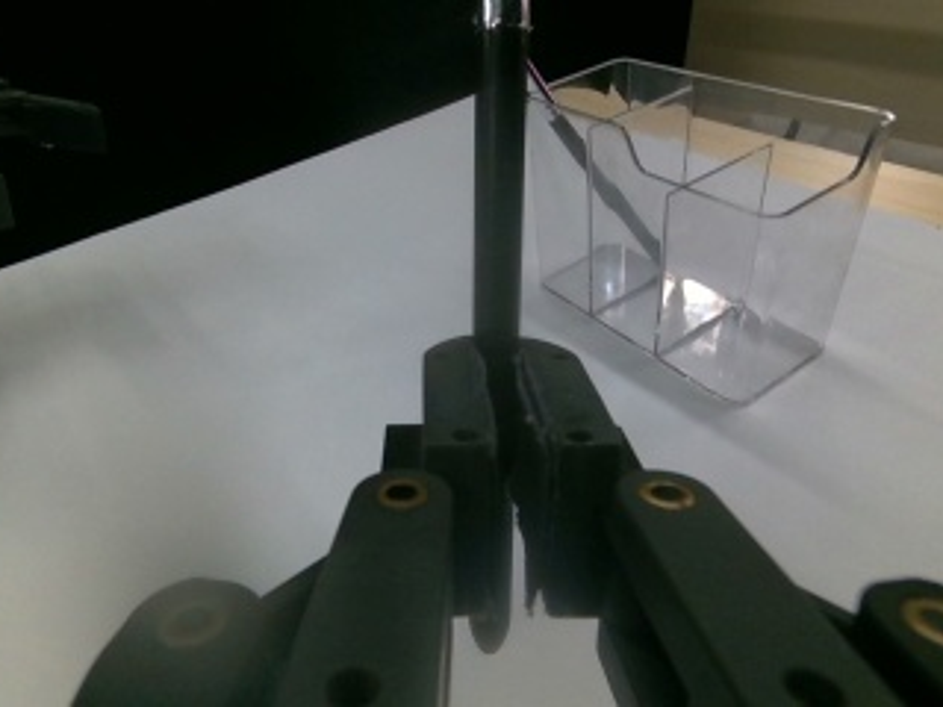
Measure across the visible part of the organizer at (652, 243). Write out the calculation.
Real span: about 11.9 cm
Edges: (660, 360), (716, 76)
Span in pixels = sqrt((716 - 660)^2 + (360 - 76)^2) = 289 px
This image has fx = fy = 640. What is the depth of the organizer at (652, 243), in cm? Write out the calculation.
Depth = focal length * real span / span in pixels = 640 * 11.9 / 289 = 26.4 cm
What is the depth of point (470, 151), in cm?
49.4
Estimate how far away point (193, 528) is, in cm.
24.8
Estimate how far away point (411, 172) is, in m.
0.482
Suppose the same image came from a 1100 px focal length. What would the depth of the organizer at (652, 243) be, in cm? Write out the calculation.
Depth = focal length * real span / span in pixels = 1100 * 11.9 / 289 = 45.3 cm
